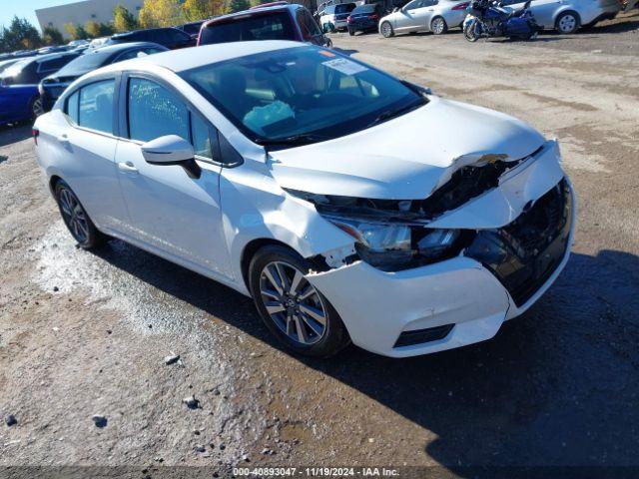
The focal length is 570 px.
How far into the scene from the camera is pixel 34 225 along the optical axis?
6.75 meters

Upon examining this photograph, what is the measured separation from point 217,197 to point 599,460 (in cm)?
244

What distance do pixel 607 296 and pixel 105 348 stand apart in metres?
3.38

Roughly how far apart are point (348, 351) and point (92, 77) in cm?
323

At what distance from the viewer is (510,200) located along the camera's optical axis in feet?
9.75

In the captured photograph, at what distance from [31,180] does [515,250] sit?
8.26 metres

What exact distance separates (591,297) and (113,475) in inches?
118

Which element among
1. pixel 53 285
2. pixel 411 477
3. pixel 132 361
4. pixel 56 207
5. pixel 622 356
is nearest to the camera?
pixel 411 477

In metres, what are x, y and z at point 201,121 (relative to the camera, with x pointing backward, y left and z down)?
(-3.61, 0.75, -0.75)

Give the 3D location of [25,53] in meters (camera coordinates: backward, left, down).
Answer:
(-35.19, 18.17, -11.51)

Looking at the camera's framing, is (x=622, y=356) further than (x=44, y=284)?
No

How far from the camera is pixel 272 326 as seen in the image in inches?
143

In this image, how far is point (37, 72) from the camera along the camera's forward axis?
49.2 feet

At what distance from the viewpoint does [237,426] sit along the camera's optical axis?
306 centimetres

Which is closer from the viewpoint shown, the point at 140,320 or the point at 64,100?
the point at 140,320

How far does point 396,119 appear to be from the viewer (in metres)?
3.71

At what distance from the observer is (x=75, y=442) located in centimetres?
316

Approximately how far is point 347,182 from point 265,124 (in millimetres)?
906

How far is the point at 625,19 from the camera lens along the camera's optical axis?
17.3 meters

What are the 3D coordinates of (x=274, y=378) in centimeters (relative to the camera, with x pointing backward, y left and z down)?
(-339, 27, 83)

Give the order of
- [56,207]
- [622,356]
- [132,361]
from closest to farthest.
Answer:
[622,356] < [132,361] < [56,207]

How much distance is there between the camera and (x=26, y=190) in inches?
330

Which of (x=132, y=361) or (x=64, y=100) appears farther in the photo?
(x=64, y=100)
